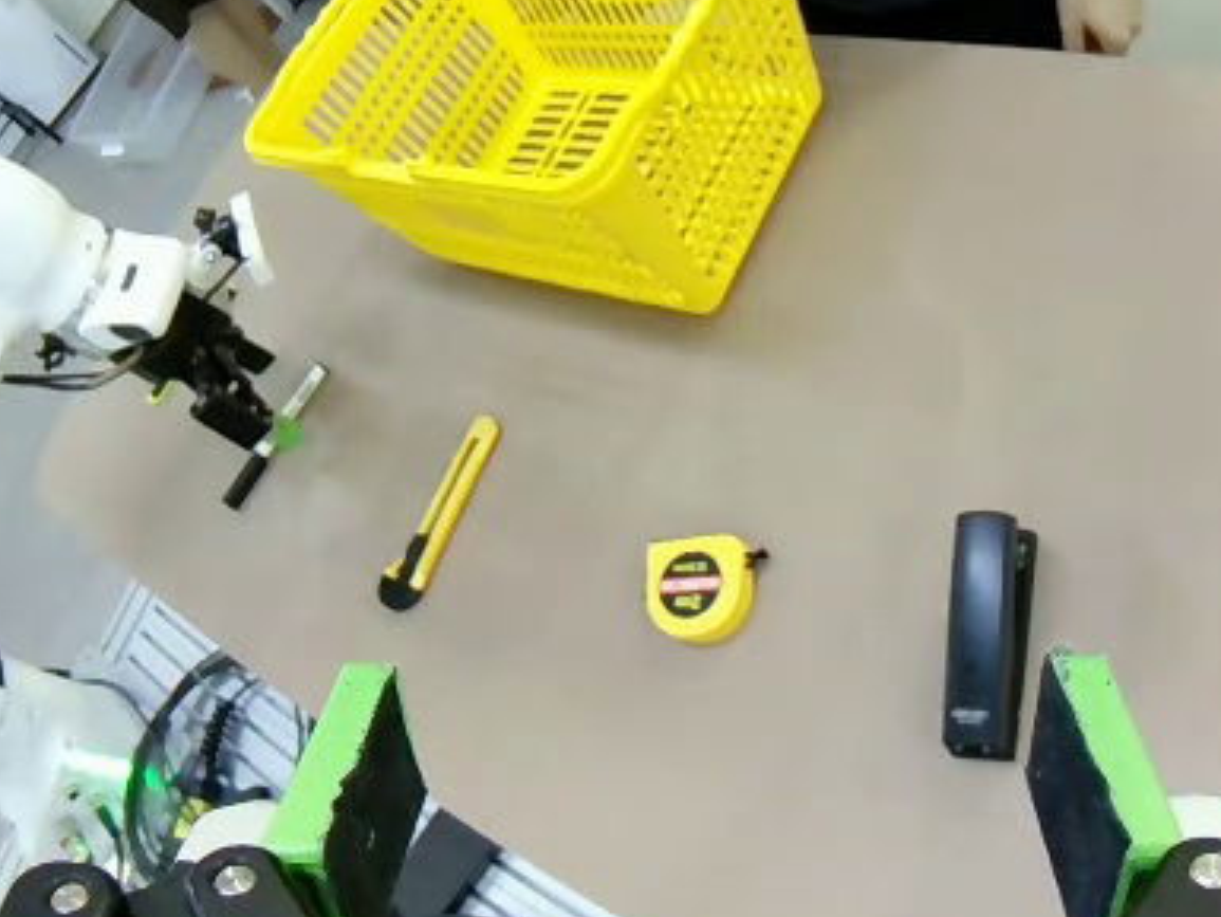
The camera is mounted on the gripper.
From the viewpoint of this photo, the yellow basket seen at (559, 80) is 93 centimeters away.
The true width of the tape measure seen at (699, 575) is 6 centimeters.
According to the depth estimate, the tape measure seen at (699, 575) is 63 centimeters from the camera.
